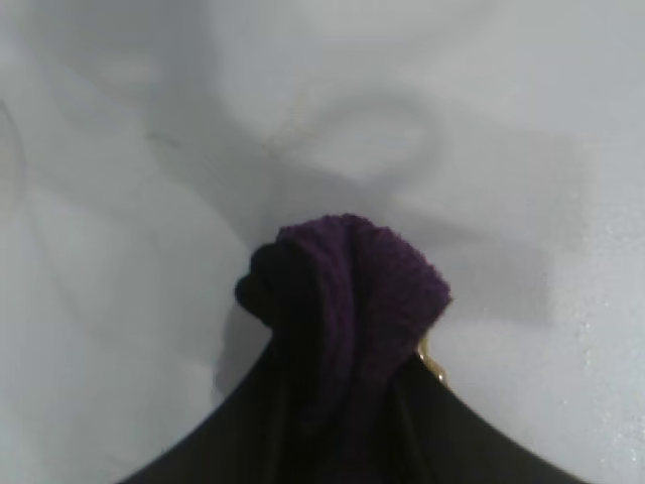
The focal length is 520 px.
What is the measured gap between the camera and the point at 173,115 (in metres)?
0.151

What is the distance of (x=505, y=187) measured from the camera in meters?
0.135

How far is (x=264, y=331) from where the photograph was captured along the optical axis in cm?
15.4

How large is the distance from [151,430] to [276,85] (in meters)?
0.114

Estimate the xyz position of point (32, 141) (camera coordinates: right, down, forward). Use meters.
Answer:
(-0.090, -0.027, 0.160)

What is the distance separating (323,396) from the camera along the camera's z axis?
0.092 meters

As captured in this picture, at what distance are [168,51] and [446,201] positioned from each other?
0.292ft

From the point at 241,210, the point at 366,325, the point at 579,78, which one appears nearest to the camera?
the point at 366,325

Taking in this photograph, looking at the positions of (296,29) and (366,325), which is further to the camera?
(296,29)

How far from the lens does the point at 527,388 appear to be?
141 millimetres

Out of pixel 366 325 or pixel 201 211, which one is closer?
pixel 366 325

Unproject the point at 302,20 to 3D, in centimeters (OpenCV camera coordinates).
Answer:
(-0.6, -5.7, 14.1)

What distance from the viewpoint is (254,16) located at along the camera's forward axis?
143mm

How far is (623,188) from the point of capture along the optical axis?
0.425ft

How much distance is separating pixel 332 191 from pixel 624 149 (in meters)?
0.074

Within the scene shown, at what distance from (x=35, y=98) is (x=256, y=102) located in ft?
0.229

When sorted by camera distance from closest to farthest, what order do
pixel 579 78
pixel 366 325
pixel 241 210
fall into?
pixel 366 325 → pixel 579 78 → pixel 241 210

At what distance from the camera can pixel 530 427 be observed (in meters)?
0.142

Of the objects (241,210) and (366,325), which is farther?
(241,210)

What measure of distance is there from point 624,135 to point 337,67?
0.074 metres

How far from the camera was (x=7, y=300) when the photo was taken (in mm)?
170

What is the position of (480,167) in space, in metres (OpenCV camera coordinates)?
(0.040, -0.017, 0.136)

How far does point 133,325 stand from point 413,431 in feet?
0.371
